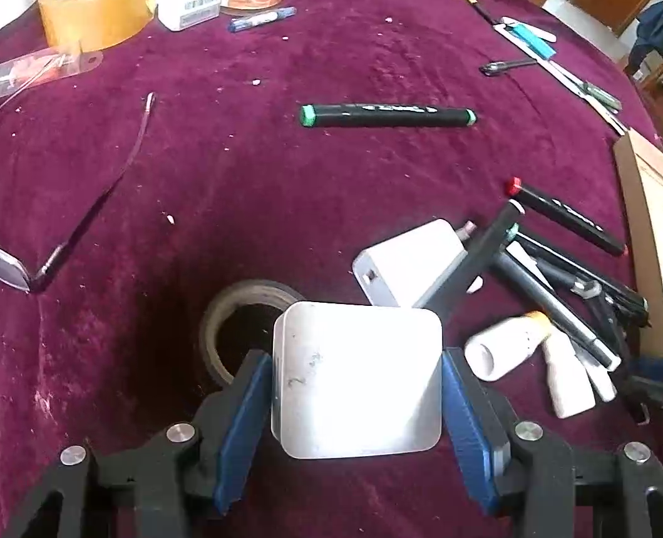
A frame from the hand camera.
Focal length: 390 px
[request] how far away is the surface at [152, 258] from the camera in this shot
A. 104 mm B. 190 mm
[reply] B
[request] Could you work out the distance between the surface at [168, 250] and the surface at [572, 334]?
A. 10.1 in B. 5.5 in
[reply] A
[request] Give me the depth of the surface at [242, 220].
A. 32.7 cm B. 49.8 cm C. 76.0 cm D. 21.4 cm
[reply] D
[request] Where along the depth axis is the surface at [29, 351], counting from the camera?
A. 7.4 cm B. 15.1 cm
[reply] B
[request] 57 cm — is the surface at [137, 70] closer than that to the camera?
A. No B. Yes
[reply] B
